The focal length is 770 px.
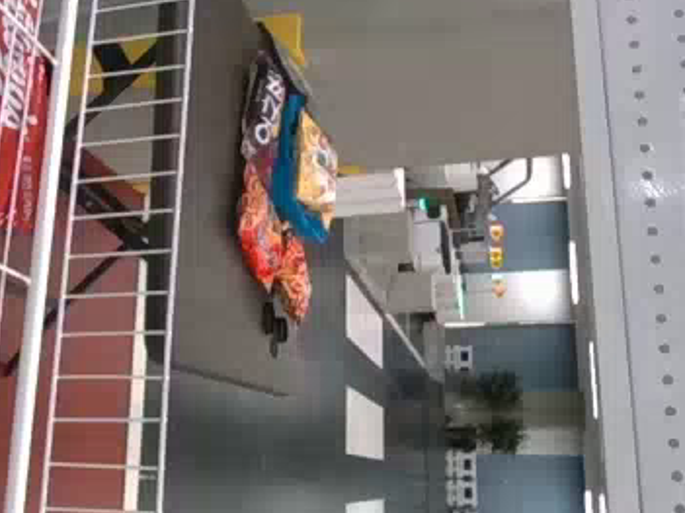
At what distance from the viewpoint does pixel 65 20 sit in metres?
0.544

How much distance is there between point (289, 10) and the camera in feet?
5.886

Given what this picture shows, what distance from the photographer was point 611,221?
0.400 m

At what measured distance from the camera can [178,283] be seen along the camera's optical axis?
116.0 centimetres

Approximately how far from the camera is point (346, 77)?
6.325 ft

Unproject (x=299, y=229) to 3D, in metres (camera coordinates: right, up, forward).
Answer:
(-0.097, 0.059, 1.692)

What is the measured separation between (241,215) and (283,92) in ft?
1.066

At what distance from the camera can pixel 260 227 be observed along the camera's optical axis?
4.805 ft

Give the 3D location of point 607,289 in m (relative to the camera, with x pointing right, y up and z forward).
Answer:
(0.129, -0.017, 0.387)

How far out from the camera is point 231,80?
144.9 cm

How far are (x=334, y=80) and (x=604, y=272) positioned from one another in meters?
1.626

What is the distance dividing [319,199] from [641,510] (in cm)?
132.1

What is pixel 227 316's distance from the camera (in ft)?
4.439

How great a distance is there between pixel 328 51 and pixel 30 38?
1.367 meters

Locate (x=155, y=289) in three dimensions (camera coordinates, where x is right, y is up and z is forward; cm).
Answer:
(-27.4, -4.9, 110.5)

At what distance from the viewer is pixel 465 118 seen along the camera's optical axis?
2.107 m

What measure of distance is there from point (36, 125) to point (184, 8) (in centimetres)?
79.6
